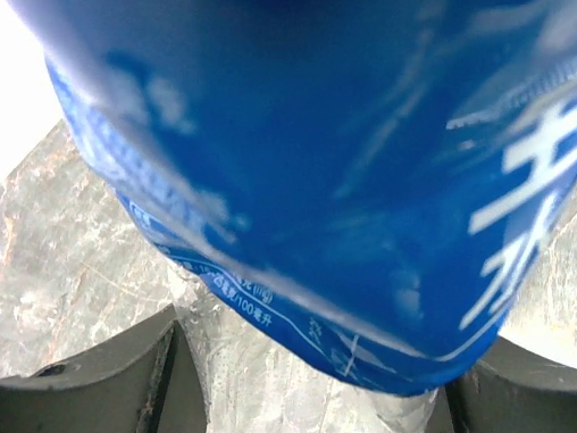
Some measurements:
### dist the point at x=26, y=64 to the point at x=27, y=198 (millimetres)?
180 mm

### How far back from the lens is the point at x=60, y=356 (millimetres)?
It's about 490 mm away.

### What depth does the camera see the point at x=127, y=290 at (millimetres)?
Depth: 503 mm.

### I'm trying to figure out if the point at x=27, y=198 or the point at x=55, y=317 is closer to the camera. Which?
The point at x=55, y=317.

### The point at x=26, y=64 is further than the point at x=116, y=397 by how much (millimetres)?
The point at x=26, y=64 sits 543 mm further back.

